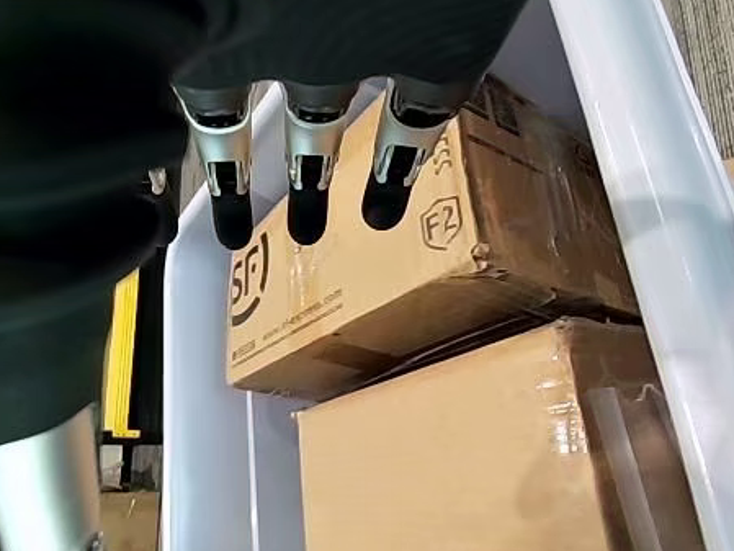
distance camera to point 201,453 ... 449 mm
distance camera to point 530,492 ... 261 mm
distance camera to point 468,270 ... 278 mm
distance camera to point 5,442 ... 56 mm
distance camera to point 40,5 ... 42 mm
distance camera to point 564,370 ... 263 mm
